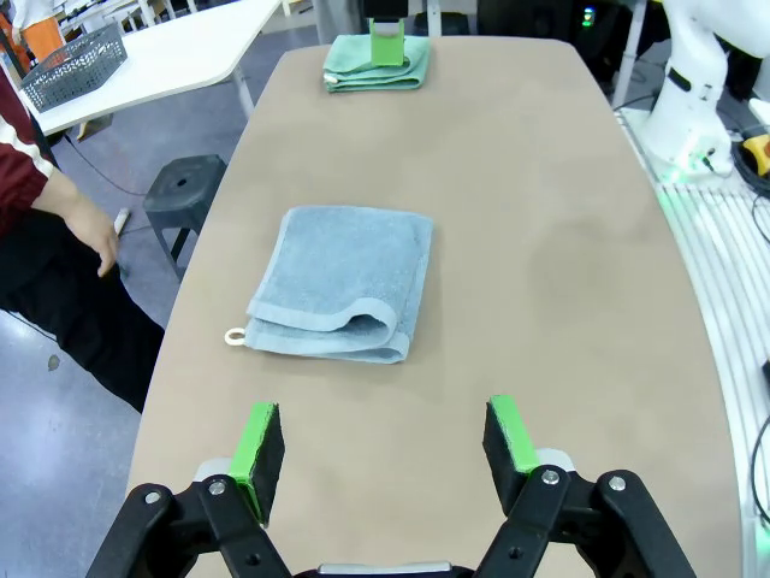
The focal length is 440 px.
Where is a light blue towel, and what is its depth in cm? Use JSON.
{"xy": [338, 295], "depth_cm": 44.4}
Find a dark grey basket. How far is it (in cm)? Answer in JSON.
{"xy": [84, 63], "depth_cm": 97.1}
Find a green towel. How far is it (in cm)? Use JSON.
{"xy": [349, 69], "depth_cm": 67.1}
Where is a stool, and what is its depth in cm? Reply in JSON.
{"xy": [177, 201], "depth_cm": 128.1}
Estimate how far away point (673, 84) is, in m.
0.59
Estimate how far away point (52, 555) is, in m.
1.06
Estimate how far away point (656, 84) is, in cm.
211.5
